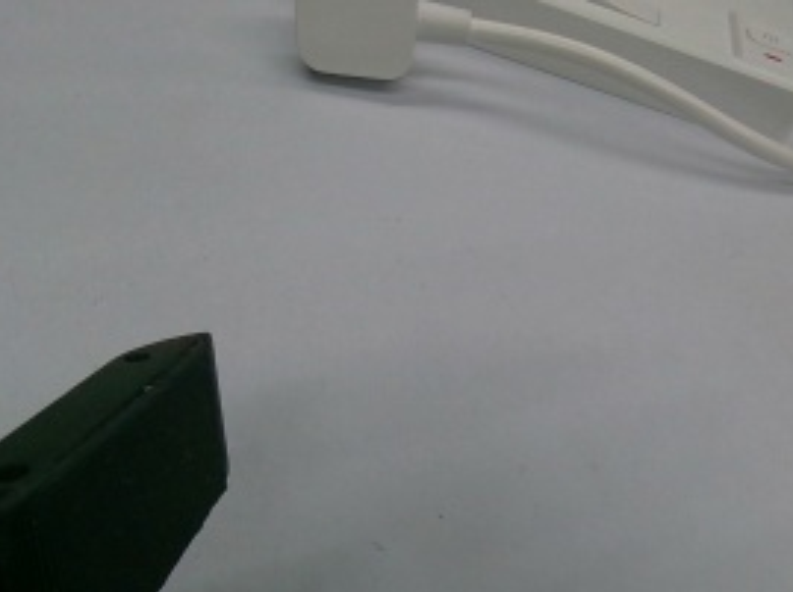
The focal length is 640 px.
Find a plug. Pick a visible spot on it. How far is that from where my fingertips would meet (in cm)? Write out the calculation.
Where the fingertips would meet: at (529, 396), depth ≈ 11.4 cm
Plug: at (355, 36), depth ≈ 19.4 cm
Forward = object depth - fingertip depth = 19.4 - 11.4 = 8.0 cm
Right of the fingertips ≈ -4.6 cm
Down from the fingertips ≈ -10.4 cm
Distance = √(forward² + right² + down²) = √(8.0² + (-4.6)² + (-10.4)²) = 13.9 cm
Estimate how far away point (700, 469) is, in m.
0.154
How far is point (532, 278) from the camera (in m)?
0.177
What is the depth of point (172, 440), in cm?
7.9
